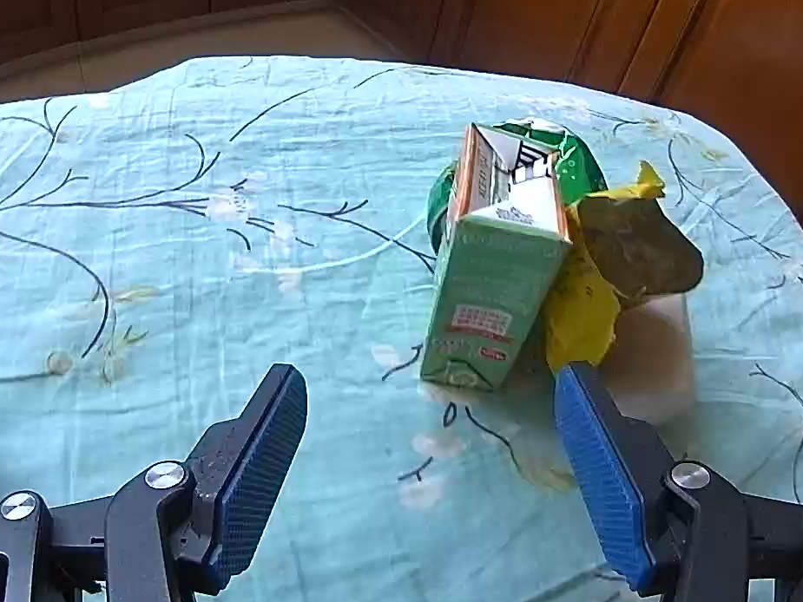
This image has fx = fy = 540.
Input: Dragging the light green flowered cloth at pixel x=111, y=263 to the right in the image: toward the centre or away from the centre?
Output: Toward the centre
Input: Which half of the photo could be discarded by mistake without losing the part of the light green flowered cloth at pixel x=111, y=263, left or right?
Output: Right
